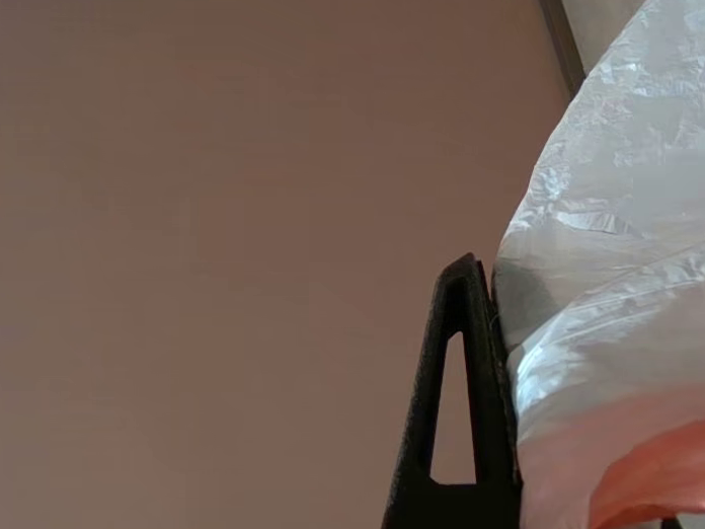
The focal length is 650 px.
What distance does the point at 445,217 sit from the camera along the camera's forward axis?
0.99 metres

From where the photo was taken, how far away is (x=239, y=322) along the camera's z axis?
2.975 feet

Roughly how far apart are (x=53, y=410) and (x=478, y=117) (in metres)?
0.73

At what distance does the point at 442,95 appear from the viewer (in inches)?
40.28

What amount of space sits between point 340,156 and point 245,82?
0.17 meters

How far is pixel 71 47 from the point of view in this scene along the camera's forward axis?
0.94 meters

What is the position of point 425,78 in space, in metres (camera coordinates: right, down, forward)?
(0.115, -0.287, 1.024)

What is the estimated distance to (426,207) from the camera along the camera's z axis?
3.228 ft

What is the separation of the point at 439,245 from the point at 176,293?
1.225 ft

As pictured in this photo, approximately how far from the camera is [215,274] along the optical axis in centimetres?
91.3

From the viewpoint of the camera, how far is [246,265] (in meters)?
0.92

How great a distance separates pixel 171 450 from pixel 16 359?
22.0cm

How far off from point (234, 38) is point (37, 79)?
26.1 centimetres

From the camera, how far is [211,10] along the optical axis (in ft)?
3.22

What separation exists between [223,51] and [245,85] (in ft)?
0.19

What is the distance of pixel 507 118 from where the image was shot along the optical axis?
1.04 m

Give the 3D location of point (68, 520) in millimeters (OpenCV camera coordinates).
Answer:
(-352, 320, 843)

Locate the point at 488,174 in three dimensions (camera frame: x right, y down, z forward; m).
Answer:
(0.213, -0.139, 1.012)
